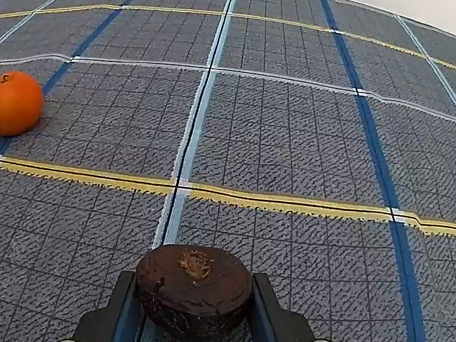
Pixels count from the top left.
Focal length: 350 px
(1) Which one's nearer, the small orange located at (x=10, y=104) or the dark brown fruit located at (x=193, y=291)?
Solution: Of the small orange located at (x=10, y=104) and the dark brown fruit located at (x=193, y=291), the shallower in depth is the dark brown fruit.
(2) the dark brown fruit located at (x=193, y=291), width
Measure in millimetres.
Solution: Edge to edge, the dark brown fruit located at (x=193, y=291) spans 35 millimetres.
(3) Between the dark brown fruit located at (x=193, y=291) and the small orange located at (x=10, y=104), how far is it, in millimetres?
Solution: The 3D distance between the small orange located at (x=10, y=104) and the dark brown fruit located at (x=193, y=291) comes to 140 millimetres.
